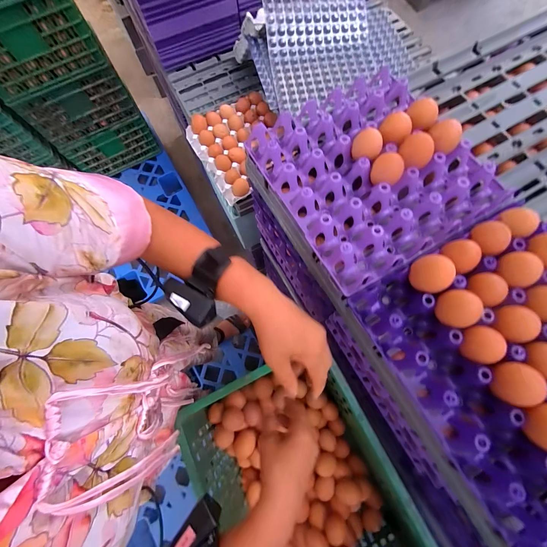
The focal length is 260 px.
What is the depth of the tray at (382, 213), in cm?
40.3
